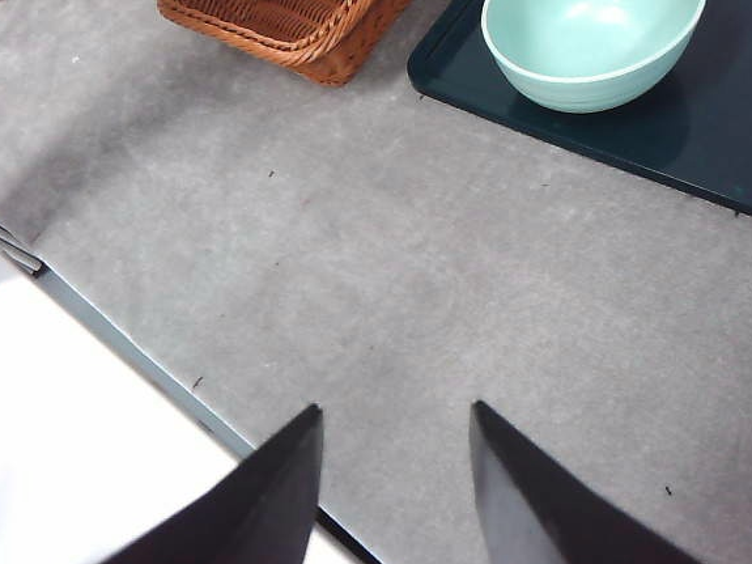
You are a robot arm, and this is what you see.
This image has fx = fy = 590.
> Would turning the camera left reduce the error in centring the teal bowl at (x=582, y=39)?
No
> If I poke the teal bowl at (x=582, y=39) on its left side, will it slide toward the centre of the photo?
No
